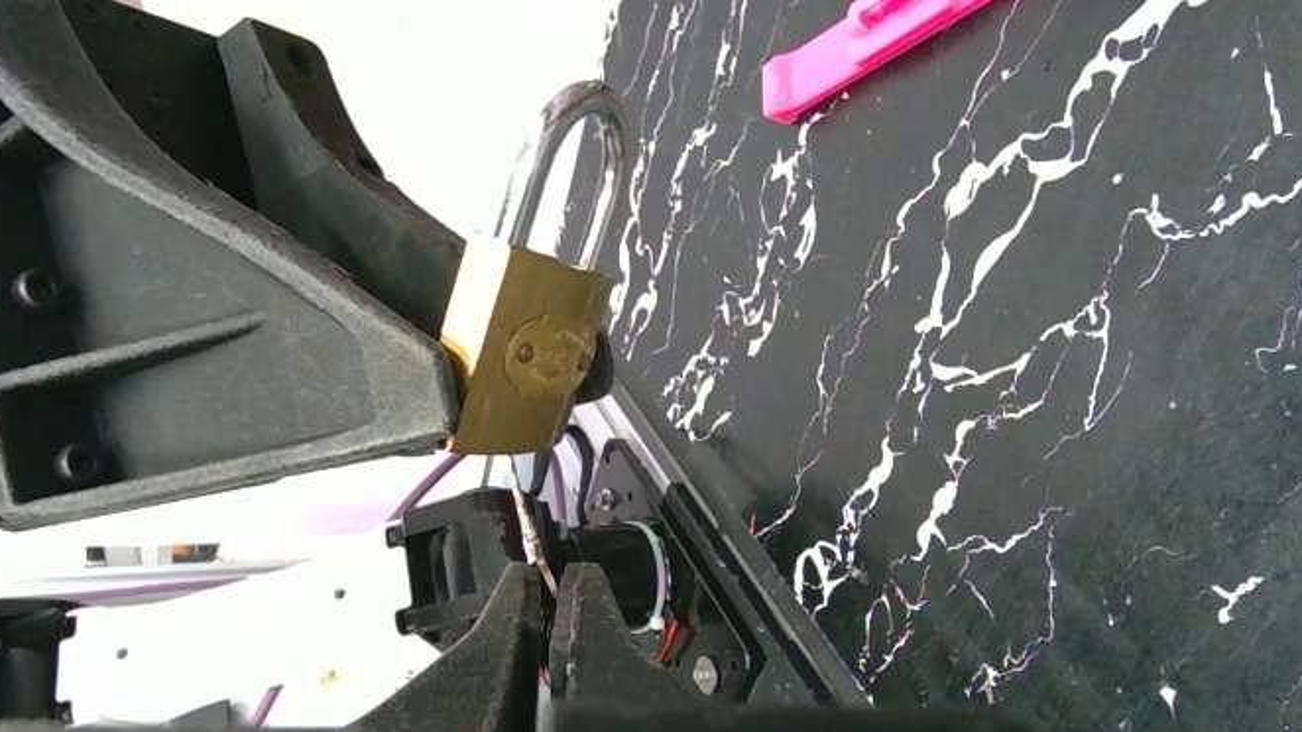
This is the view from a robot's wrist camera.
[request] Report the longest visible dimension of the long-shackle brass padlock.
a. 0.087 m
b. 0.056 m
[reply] b. 0.056 m
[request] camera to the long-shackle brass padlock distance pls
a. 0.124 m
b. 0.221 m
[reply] a. 0.124 m
